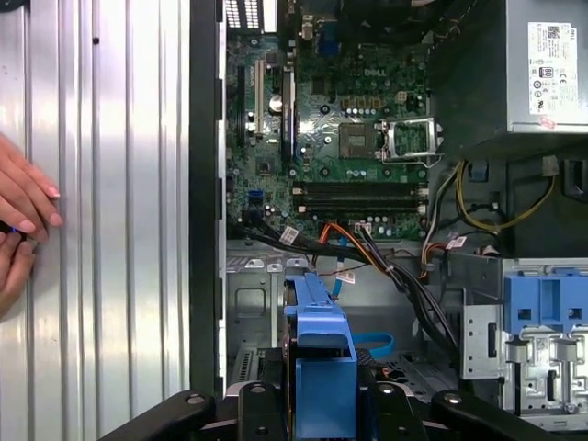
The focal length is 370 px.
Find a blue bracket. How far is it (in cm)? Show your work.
Position in the image: (325, 378)
Edges: (296, 358), (355, 353)
Apparent size = √((355 − 296)² + (358 − 353)²) = 59 px
Physical size ≈ 2.0 cm
Distance from the camera = focal length × physical size ÷ apparent size = 370 × 2.0 ÷ 59 = 12.5 cm
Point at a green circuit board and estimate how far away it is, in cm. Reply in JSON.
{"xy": [335, 83], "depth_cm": 44.1}
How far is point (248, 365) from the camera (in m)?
0.390
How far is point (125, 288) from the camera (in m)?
0.442
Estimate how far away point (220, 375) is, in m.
0.280
